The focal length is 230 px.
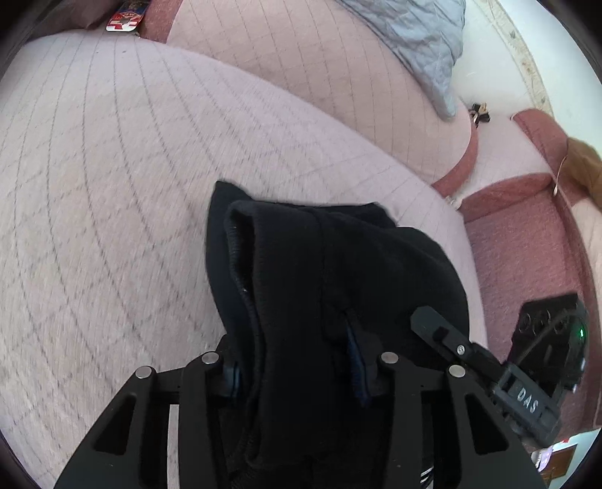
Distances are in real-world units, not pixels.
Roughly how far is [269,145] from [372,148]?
0.221m

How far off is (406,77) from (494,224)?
50.7 cm

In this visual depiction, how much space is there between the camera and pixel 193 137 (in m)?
0.164

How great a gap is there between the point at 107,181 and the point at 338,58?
0.350m

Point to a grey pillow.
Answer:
[414,34]

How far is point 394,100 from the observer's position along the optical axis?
0.314m

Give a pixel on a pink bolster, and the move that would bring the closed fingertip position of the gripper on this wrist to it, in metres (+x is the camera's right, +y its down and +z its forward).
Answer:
[320, 75], offset (0.033, -0.315, 0.158)

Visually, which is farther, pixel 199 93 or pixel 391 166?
pixel 391 166

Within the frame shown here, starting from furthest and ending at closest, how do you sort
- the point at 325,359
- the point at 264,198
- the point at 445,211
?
the point at 445,211
the point at 264,198
the point at 325,359

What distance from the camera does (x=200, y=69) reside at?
0.205 metres

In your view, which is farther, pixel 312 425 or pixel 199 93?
pixel 199 93

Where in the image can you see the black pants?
[323, 278]

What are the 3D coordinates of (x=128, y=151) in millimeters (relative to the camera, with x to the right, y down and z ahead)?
(-129, -76, 127)

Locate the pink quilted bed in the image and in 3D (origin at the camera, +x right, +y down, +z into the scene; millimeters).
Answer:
(112, 169), at (-133, -59, 117)

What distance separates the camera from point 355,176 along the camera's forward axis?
0.271m

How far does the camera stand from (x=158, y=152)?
14.2 centimetres

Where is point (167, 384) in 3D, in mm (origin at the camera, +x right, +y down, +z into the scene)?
(-49, 49, 65)

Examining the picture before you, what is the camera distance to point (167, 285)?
12.0cm

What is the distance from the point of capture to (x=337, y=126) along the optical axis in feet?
1.029

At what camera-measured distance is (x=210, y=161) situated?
0.166 meters

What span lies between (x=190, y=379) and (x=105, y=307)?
77mm
